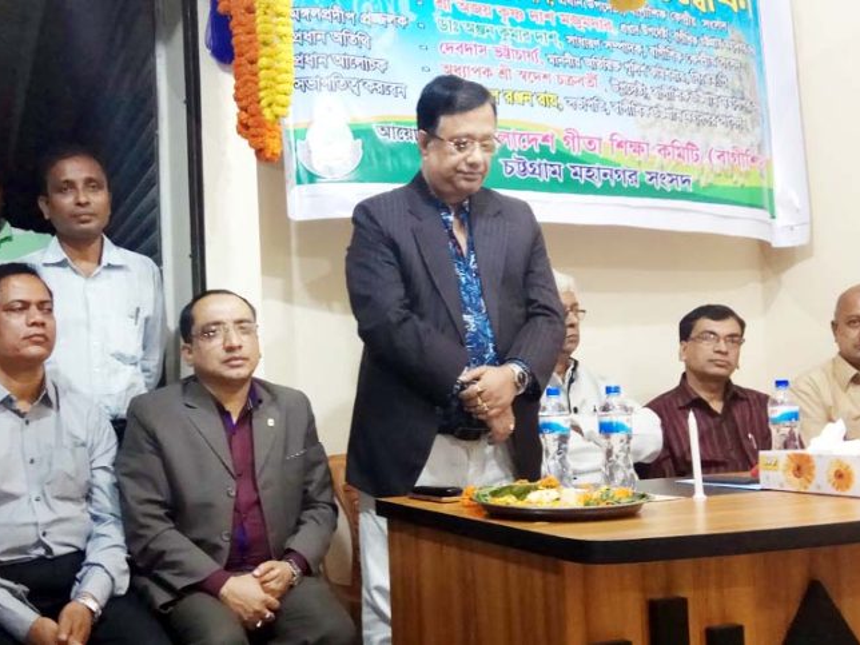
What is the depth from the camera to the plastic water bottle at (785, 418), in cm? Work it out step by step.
Opposite edges: (781, 378), (787, 449)
True size across the view ~ 16.4 cm
Size in the image = sqrt((787 - 781)**2 + (449 - 378)**2) = 71 px
Focal length ~ 1070 px
Distance = focal length * true size / size in the image = 1070 * 16.4 / 71 = 247.2 cm
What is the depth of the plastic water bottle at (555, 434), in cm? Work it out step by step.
Opposite edges: (555, 383), (555, 479)
True size across the view ~ 20.4 cm
Size in the image = 479 - 383 = 96 px
Distance = focal length * true size / size in the image = 1070 * 20.4 / 96 = 227.4 cm
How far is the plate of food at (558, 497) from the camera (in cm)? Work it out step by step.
Opposite edges: (468, 499), (650, 499)
True size across the view ~ 31.0 cm
Size in the image = 650 - 468 = 182 px
Distance = focal length * true size / size in the image = 1070 * 31.0 / 182 = 182.3 cm
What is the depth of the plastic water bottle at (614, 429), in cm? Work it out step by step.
Opposite edges: (613, 384), (619, 486)
True size across the view ~ 20.9 cm
Size in the image = sqrt((619 - 613)**2 + (486 - 384)**2) = 102 px
Distance = focal length * true size / size in the image = 1070 * 20.9 / 102 = 219.2 cm
